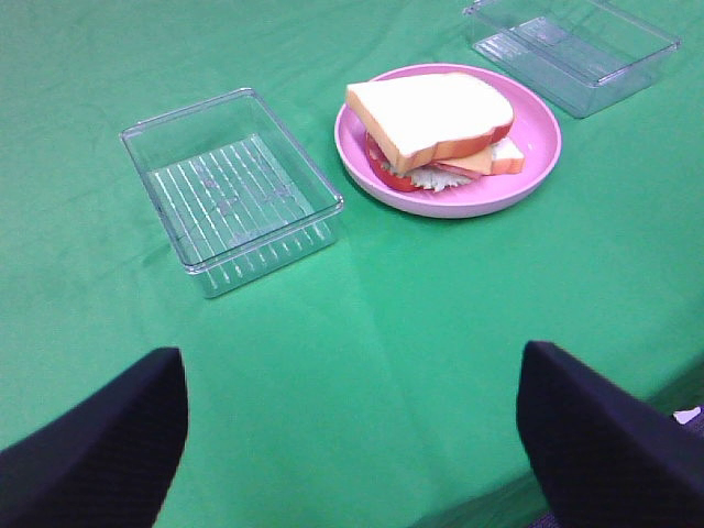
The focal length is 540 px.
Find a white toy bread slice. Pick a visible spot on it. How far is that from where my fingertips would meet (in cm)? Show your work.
Where the fingertips would meet: at (349, 382), depth ≈ 12.1 cm
White toy bread slice: at (426, 118), depth ≈ 47.8 cm
Forward = object depth − fingertip depth = 47.8 − 12.1 = 35.7 cm
Right of the fingertips ≈ 6.7 cm
Down from the fingertips ≈ -13.9 cm
Distance = √(forward² + right² + down²) = √(35.7² + 6.7² + (-13.9)²) = 38.9 cm
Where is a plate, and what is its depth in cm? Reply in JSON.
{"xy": [536, 134], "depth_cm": 52.7}
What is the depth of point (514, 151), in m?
0.504
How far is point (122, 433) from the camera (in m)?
0.089
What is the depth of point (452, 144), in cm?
46.1
